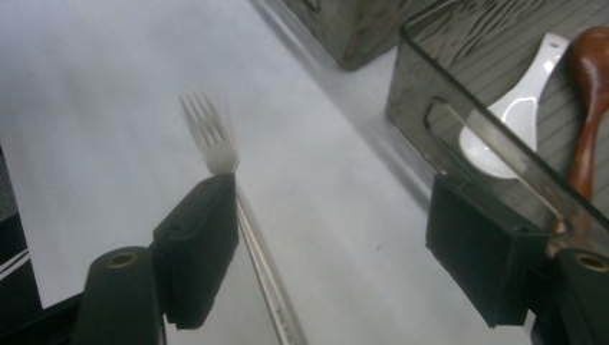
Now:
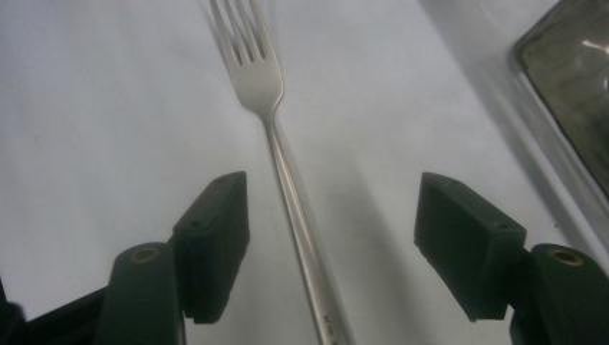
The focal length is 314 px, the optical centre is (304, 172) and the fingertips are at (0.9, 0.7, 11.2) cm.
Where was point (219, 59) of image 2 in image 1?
[195, 147]
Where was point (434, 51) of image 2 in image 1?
[335, 119]
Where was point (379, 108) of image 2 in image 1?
[304, 162]
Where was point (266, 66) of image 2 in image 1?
[225, 145]
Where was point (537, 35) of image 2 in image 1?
[397, 101]
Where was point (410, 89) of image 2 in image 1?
[322, 146]
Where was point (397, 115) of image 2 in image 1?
[316, 164]
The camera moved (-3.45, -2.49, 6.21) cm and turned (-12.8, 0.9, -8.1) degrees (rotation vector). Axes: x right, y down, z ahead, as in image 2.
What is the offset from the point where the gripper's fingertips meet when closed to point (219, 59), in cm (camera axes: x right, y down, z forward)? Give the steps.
Same point in image 1: (195, 147)
Lens distortion: small
Corrected for the turn = (195, 147) rotated by (12.8, -0.9, 8.1) degrees = (194, 57)
Disparity in x = 194 - 219 = -25 px
Pixels from centre = 194 - 304 = -110 px
Depth = (focal length × move right - pixels from centre × move ahead) / disparity = (314 × (-3.45) - (-110) × 6.21) / (-25) = (-1083.3 - (-683.1)) / (-25) = -400.2 / (-25) = 16.0 cm
Right of the camera = (x - centre x) × depth / focal length = (219 - 304) × 16.0 / 314 = -4.3 cm
Down from the camera = (y - centre y) × depth / focal length = (59 - 172) × 16.0 / 314 = -5.8 cm
From the fingertips = (right, down, depth) - fingertips = (-4.3, -5.8, 16.0) - (0.9, 0.7, 11.2) = (-5.2, -6.5, 4.8) cm
Between the fingers? no
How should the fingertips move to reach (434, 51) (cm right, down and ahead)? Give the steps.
Same point in image 1: (335, 119)
Lens distortion: small
Corrected for the turn = (335, 119) rotated by (12.8, -0.9, 8.1) degrees = (345, 48)
Disparity in x = 345 - 434 = -89 px
Pixels from centre = 345 - 304 = 41 px
Depth = (focal length × move right - pixels from centre × move ahead) / disparity = (314 × (-3.45) - 41 × 6.21) / (-89) = (-1083.3 - 254.61) / (-89) = -1337.91 / (-89) = 15.0 cm
Right of the camera = (x - centre x) × depth / focal length = (434 - 304) × 15.0 / 314 = 6.2 cm
Down from the camera = (y - centre y) × depth / focal length = (51 - 172) × 15.0 / 314 = -5.8 cm
From the fingertips = (right, down, depth) - fingertips = (6.2, -5.8, 15.0) - (0.9, 0.7, 11.2) = (5.3, -6.5, 3.8) cm
Between the fingers? no
